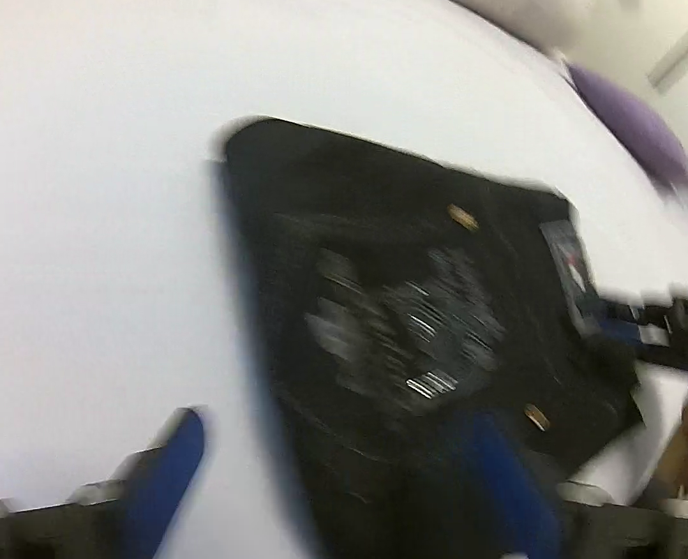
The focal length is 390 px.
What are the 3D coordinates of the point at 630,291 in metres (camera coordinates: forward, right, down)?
(0.388, 0.346, 0.007)

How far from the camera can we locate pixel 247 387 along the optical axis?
157 millimetres

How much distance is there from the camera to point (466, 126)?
407 mm

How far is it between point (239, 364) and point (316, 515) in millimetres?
71

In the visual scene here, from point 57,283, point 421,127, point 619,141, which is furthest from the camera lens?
point 619,141

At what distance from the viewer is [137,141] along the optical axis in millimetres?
202

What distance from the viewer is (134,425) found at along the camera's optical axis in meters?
0.130

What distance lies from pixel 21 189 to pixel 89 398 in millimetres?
125

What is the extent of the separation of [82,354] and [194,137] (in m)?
0.147

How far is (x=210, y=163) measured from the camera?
21.4 cm

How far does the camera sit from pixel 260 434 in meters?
0.149

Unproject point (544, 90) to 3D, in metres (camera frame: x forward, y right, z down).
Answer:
(0.681, 0.413, -0.402)

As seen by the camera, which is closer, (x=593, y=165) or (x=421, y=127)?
(x=421, y=127)

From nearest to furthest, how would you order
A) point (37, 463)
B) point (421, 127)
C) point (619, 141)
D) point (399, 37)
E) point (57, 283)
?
point (37, 463) < point (57, 283) < point (421, 127) < point (399, 37) < point (619, 141)

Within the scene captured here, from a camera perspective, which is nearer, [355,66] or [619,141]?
[355,66]

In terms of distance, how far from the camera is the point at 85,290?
0.486 ft

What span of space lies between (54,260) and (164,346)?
71 millimetres

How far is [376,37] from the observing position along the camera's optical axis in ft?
1.512

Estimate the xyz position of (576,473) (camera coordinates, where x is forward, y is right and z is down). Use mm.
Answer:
(197, 149, 119)

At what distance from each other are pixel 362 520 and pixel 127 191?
19.3cm

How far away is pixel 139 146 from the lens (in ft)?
0.661

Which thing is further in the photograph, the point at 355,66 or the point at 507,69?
the point at 507,69
